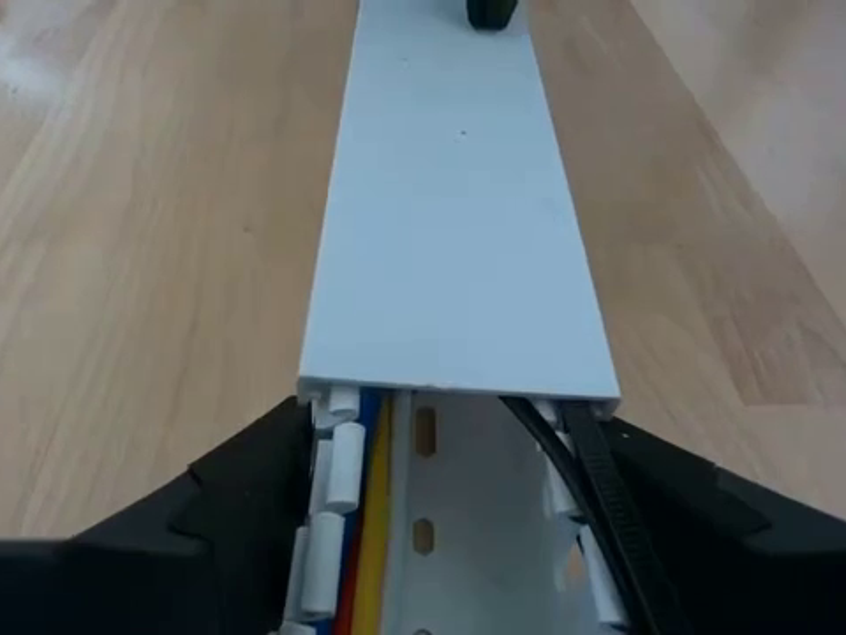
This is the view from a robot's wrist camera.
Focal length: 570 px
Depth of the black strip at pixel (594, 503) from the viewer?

3.2 in.

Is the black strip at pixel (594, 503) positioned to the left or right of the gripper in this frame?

Right.

